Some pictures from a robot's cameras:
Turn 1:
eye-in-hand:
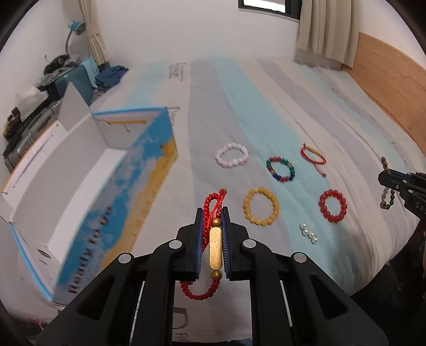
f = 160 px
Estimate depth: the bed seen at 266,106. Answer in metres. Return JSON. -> {"value_m": 0.529}
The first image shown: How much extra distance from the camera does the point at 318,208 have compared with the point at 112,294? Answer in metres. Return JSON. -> {"value_m": 0.223}
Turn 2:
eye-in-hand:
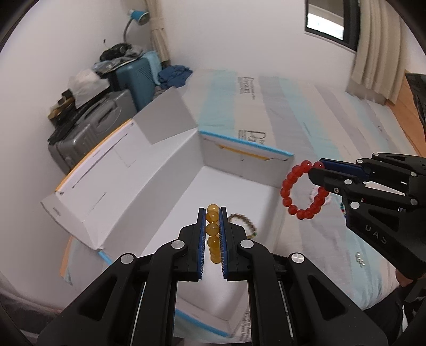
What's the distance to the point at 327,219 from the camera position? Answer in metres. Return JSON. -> {"value_m": 0.329}
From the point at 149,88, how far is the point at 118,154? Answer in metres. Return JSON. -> {"value_m": 0.596}
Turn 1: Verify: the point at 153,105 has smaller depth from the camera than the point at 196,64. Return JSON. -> {"value": true}
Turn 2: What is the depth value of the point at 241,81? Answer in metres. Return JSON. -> {"value_m": 0.887}
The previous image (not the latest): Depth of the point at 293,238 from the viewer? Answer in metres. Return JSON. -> {"value_m": 0.233}
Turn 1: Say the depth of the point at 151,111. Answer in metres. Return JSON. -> {"value_m": 0.278}
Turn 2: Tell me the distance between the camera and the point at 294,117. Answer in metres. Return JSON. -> {"value_m": 0.661}
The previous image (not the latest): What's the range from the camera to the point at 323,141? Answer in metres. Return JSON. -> {"value_m": 0.391}
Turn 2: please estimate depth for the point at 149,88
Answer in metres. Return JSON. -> {"value_m": 0.820}
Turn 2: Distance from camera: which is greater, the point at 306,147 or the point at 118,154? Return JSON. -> {"value": "point at 306,147"}
